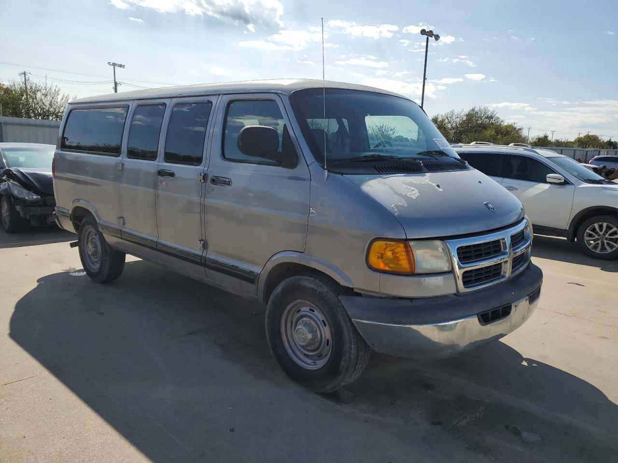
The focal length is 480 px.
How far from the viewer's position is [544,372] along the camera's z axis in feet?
12.8

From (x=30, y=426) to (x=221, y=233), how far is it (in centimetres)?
186

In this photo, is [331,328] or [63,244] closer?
[331,328]

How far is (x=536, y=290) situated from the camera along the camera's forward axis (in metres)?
3.62

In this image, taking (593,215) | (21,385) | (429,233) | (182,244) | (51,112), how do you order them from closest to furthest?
(429,233), (21,385), (182,244), (593,215), (51,112)

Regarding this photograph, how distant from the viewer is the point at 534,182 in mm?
8797

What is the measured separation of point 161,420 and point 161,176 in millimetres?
2319

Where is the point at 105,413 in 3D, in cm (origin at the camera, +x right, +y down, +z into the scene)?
(-134, 119, 317)

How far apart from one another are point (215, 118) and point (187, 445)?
8.38ft

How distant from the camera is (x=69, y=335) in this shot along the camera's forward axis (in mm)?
4395

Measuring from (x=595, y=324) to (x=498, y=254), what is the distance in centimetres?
249

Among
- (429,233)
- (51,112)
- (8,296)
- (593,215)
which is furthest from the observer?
(51,112)

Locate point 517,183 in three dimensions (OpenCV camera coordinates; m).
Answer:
(3.86, -0.88, 8.95)

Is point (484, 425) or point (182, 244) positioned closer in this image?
point (484, 425)

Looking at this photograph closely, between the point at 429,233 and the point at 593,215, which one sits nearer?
the point at 429,233

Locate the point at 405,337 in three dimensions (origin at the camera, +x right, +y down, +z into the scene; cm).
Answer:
(58, 64, 291)

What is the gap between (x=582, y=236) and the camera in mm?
8234

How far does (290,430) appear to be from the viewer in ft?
9.94

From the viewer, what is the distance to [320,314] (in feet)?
10.9

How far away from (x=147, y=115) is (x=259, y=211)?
206 cm

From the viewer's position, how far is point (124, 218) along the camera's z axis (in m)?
5.18

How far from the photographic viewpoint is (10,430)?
2961 mm

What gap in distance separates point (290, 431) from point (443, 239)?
1.53 m
